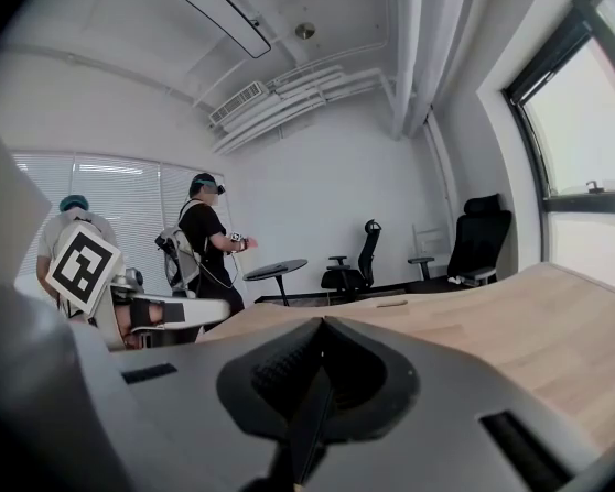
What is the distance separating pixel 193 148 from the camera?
7.388 ft

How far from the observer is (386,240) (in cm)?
221.3

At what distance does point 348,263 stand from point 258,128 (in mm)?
2577

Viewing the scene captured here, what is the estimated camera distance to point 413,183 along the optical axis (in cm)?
195.7

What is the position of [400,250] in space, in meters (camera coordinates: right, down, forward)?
(1.311, 0.074, 2.154)

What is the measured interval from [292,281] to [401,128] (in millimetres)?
2818

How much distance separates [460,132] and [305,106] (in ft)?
6.766

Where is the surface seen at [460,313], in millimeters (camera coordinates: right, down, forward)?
(463, 217, 380)

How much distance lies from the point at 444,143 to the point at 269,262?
10.479ft

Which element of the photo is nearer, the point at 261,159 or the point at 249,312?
the point at 249,312

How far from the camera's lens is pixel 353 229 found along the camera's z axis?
2.367 m

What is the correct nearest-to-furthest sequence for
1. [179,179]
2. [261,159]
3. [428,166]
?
[428,166]
[179,179]
[261,159]

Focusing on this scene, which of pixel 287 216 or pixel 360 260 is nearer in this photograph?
pixel 360 260

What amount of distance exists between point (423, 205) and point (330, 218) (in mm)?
1371

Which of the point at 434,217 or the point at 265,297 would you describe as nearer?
the point at 434,217

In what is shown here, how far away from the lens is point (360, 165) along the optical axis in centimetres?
220.1

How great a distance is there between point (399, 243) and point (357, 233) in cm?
61.8

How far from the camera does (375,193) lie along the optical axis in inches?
85.95

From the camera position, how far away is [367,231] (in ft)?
6.923

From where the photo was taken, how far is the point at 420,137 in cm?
180.1

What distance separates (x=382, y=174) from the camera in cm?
210.3

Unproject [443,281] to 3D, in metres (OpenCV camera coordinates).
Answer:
(1.193, 0.331, 1.200)

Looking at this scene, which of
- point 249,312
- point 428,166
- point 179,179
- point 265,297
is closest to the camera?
point 249,312
